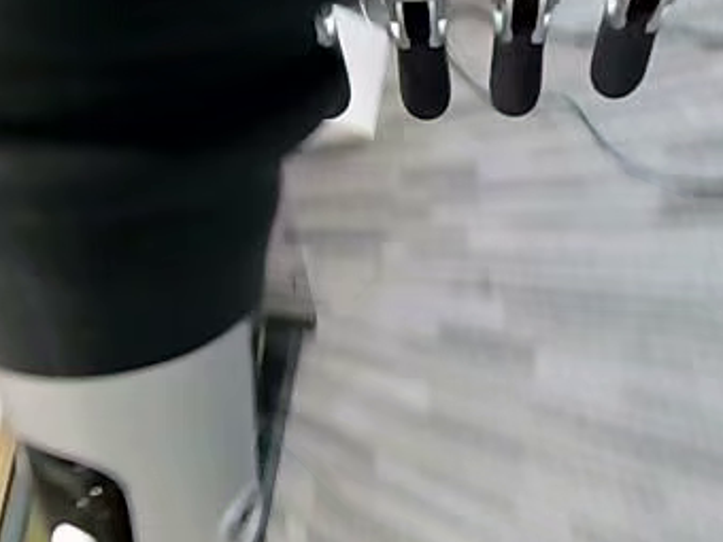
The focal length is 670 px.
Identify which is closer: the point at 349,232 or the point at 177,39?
the point at 177,39

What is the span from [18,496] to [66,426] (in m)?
1.144

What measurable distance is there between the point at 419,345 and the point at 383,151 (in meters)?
0.368

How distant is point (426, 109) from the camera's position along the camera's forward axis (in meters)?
0.170

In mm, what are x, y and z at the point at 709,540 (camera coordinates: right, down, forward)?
(330, 256, 629)

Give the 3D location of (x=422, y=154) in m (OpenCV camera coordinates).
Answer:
(0.102, -0.191, 1.081)

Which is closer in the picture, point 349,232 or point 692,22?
point 692,22

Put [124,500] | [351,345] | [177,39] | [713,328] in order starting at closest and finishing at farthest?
[177,39] → [124,500] → [713,328] → [351,345]

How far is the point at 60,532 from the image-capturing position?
85 mm

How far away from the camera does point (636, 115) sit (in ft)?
2.522

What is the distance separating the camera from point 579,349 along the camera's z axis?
2.554 ft

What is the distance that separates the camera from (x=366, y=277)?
1139 mm

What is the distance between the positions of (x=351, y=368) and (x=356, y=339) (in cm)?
5.0

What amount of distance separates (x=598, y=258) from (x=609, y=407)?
171mm

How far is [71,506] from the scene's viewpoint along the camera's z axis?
0.260 ft

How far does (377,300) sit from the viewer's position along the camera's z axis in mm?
1105

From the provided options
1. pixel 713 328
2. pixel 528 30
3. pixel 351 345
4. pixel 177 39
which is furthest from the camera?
pixel 351 345

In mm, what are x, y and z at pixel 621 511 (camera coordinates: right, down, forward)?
(276, 254, 704)

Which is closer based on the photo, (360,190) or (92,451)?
(92,451)

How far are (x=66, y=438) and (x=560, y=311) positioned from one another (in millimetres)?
789

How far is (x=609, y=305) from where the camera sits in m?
0.755

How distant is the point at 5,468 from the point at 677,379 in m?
0.961

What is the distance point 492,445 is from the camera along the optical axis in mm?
858
